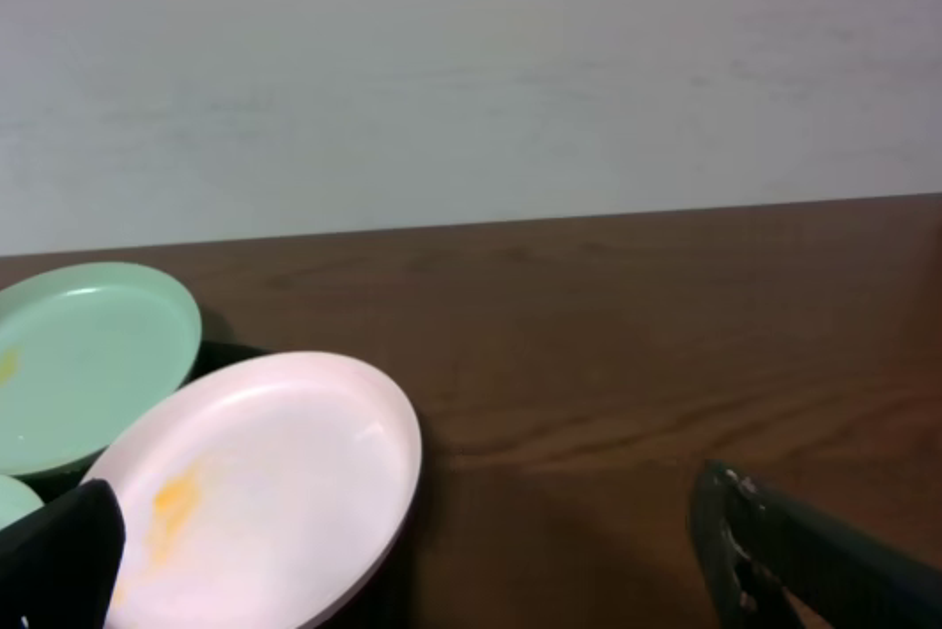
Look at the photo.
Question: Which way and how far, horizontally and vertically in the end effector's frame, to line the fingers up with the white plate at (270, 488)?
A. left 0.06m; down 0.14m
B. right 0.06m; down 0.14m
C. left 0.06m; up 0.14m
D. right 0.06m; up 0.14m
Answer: A

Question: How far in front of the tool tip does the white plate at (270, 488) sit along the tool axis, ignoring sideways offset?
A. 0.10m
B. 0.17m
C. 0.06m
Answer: B

